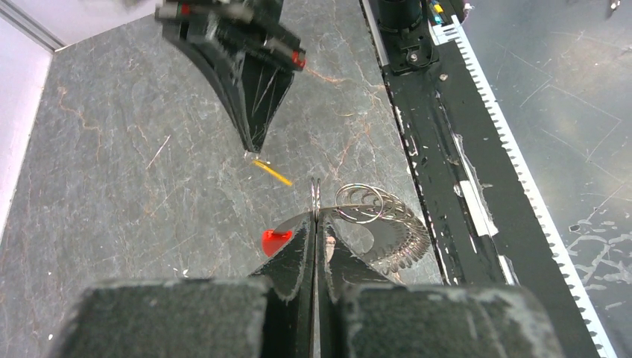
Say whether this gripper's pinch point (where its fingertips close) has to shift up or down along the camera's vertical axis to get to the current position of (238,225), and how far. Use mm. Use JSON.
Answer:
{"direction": "down", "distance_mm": 45}

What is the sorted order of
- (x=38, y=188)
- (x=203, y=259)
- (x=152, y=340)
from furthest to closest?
(x=38, y=188) → (x=203, y=259) → (x=152, y=340)

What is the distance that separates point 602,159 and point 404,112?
0.234 m

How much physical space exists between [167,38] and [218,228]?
29.0cm

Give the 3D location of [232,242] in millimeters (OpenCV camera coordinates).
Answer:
(-122, 86, 444)

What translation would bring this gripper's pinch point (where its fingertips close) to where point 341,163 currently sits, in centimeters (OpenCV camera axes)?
(3.0, -4.1, 29.8)

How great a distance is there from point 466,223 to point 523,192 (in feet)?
0.242

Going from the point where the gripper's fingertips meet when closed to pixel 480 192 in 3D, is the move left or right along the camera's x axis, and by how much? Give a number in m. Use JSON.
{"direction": "right", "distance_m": 0.192}

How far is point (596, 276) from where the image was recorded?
324mm

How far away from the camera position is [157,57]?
64.3cm

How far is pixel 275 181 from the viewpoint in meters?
0.463

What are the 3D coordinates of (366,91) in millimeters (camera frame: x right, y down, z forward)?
(68, -133, 483)

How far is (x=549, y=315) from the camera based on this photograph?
32.0cm

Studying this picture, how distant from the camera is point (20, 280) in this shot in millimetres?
514

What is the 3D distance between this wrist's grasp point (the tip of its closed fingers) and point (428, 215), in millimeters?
277

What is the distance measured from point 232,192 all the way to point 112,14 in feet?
1.994

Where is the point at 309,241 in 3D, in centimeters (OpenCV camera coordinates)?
(-0.4, 2.1, 11.1)

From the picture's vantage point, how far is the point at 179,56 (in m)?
0.626

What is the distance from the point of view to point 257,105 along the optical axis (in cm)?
27.4

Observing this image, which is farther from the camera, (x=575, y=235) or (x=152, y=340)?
(x=575, y=235)

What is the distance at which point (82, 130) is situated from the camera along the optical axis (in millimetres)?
615

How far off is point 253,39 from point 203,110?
357 millimetres

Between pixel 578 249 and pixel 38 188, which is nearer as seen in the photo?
pixel 578 249

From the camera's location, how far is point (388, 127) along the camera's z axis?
0.451 m

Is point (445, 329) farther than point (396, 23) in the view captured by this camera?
No

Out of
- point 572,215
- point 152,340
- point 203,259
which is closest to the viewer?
point 152,340

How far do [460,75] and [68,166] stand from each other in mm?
684
